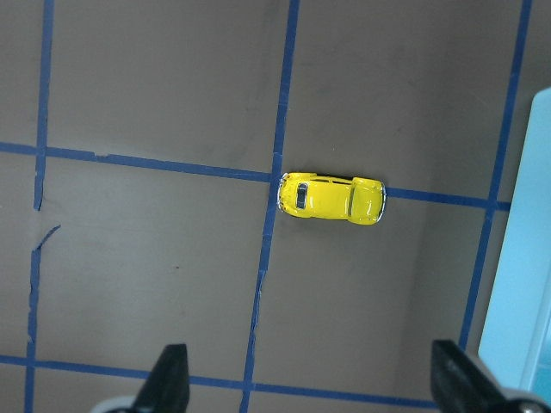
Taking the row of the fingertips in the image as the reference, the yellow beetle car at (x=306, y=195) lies above it.
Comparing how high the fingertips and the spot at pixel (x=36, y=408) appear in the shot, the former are higher.
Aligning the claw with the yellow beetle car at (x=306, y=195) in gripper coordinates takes 0.016 metres to the right and 0.047 metres up.
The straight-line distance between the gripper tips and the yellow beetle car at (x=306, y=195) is 0.248 metres.
